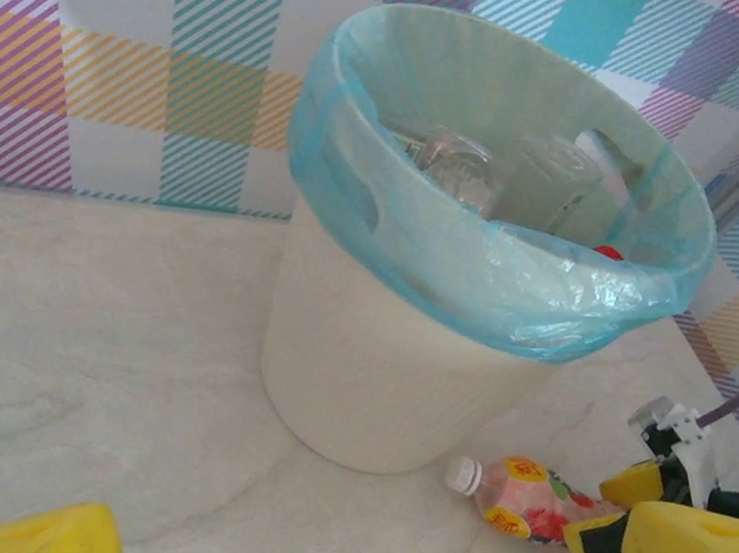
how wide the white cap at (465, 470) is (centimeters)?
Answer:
About 2.9 centimeters.
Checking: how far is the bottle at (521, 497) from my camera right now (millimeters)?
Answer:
About 456 millimeters.
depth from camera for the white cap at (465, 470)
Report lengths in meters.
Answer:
About 0.461 meters.
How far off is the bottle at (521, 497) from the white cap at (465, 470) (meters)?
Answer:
About 0.051 meters.
